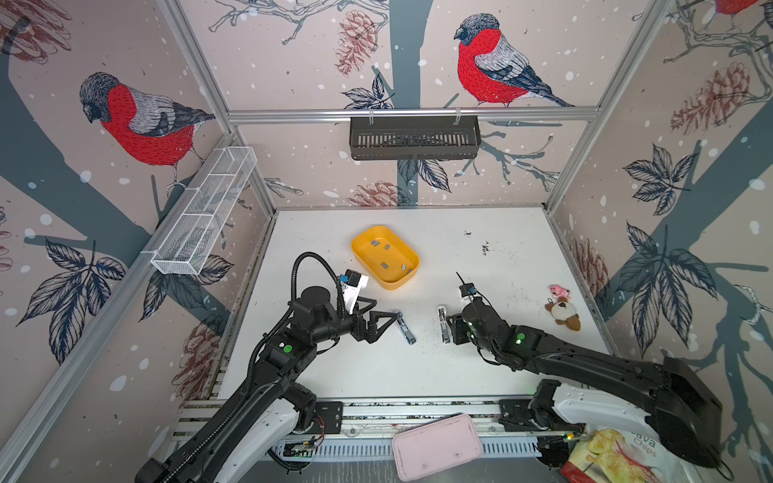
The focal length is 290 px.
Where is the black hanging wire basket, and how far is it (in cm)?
(396, 139), 107.4 cm
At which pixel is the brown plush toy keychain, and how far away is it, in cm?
(558, 305), 91.9 cm
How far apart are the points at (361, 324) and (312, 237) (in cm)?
59.9
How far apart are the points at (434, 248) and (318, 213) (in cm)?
51.7
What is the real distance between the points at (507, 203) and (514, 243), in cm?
23.8
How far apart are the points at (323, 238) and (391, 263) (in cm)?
29.3
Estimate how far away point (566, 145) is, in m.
1.06
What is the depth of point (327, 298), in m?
0.58
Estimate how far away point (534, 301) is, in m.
0.96
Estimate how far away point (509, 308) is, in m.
0.95
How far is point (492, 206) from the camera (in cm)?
127.3
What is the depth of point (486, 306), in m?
0.63
